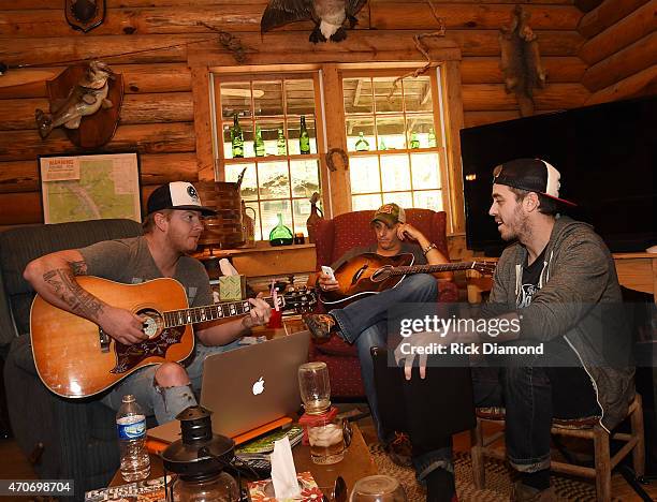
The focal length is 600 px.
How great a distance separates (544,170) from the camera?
2.24m

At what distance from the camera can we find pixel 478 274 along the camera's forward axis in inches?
167

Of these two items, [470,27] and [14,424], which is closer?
[14,424]

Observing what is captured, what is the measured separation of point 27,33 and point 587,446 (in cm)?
451

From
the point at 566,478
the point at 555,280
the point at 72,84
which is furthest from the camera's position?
the point at 72,84

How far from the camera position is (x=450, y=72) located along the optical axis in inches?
188

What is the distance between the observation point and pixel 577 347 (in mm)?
2092

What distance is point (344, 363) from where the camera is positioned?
333cm

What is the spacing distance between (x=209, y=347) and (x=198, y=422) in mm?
1617

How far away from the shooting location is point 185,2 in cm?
448

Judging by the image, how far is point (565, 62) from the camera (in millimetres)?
4980

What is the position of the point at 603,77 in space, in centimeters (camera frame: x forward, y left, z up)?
(475, -219, 138)

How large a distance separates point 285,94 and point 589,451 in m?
3.35

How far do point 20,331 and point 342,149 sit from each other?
274 cm

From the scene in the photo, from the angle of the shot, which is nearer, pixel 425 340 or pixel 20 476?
pixel 425 340

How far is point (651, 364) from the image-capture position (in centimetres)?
246

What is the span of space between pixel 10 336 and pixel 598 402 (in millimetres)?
2409

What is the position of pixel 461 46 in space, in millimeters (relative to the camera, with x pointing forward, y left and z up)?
(4801, -1067, 1646)

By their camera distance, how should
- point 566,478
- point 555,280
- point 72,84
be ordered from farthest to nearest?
1. point 72,84
2. point 566,478
3. point 555,280

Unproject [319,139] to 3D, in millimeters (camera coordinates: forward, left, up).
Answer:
(4758, 73, 886)

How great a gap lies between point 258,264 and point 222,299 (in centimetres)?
141

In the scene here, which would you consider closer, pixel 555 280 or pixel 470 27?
pixel 555 280

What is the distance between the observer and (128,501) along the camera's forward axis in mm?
1406
